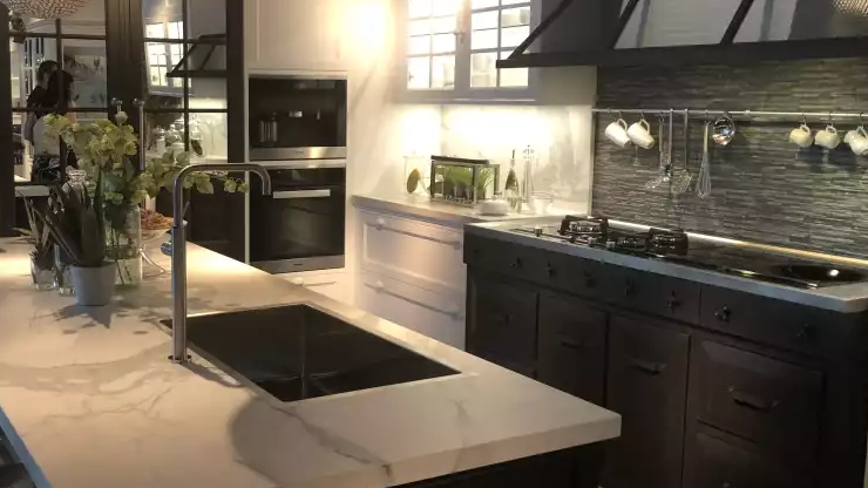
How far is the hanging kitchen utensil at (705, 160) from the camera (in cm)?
388.5
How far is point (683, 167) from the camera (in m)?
3.996
